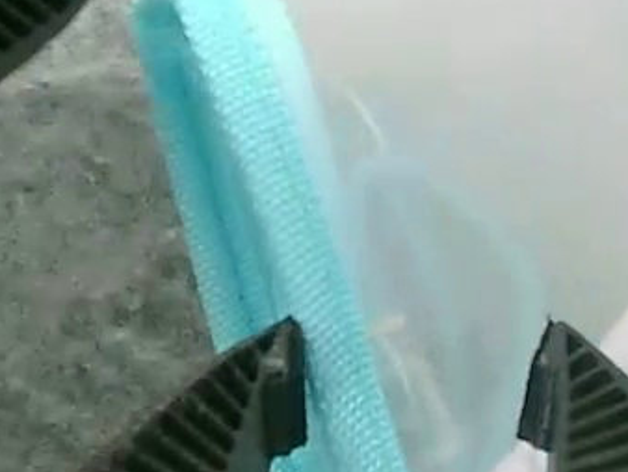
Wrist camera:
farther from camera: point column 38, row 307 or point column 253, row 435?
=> Of point column 38, row 307 and point column 253, row 435, the one sitting further away is point column 38, row 307.
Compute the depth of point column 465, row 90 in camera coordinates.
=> Relative to the camera, point column 465, row 90 sits at a depth of 18.2 centimetres.
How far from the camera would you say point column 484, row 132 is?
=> The camera's distance to point column 484, row 132 comes out to 18.1 centimetres.
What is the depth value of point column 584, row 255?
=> In this image, the depth of point column 584, row 255 is roughly 18.1 centimetres.
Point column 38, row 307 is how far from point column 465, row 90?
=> The actual distance between point column 465, row 90 and point column 38, row 307 is close to 10.1 centimetres.
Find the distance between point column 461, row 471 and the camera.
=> Judging by eye, point column 461, row 471 is 16.1 centimetres from the camera.
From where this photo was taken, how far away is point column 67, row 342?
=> Measured from the camera, point column 67, row 342 is 17.4 centimetres away.
